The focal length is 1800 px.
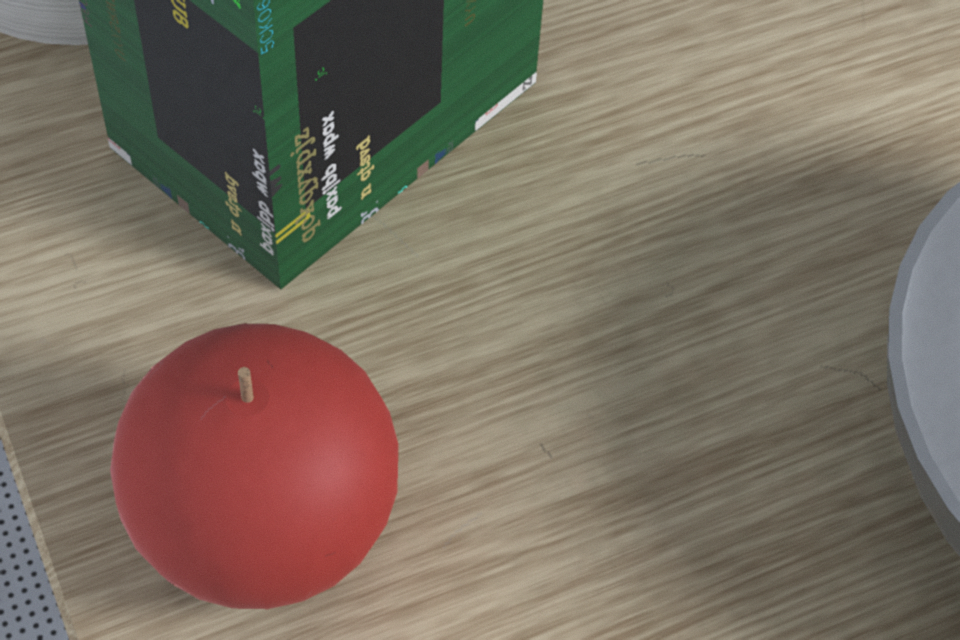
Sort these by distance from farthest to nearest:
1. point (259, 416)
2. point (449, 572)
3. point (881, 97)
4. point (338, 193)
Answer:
point (881, 97)
point (338, 193)
point (449, 572)
point (259, 416)

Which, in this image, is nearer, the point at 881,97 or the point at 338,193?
the point at 338,193

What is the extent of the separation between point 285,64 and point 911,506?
184 millimetres

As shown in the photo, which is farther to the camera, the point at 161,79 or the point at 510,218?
the point at 510,218

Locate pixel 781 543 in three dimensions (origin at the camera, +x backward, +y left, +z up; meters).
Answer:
(-0.432, -0.072, -0.054)

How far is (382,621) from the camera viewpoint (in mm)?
417

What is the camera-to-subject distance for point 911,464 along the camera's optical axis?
39.5 centimetres

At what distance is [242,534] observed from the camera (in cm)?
37.5

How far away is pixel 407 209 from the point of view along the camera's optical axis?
482 mm

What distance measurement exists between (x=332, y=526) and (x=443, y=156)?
0.467 ft

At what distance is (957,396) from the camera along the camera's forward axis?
0.44m

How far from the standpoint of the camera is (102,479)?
0.43 metres

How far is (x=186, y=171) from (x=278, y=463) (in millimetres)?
114

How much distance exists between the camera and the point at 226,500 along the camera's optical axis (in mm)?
374

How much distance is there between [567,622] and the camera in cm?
41.8

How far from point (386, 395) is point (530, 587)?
0.06m

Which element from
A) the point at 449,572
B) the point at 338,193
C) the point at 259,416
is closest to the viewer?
the point at 259,416

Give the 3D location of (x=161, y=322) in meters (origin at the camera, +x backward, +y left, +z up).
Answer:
(-0.460, 0.081, -0.001)

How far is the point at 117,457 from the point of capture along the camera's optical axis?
0.39 metres

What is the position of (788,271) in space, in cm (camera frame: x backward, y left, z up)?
(-47.6, -8.2, 1.3)

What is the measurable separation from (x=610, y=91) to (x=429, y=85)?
0.07 m
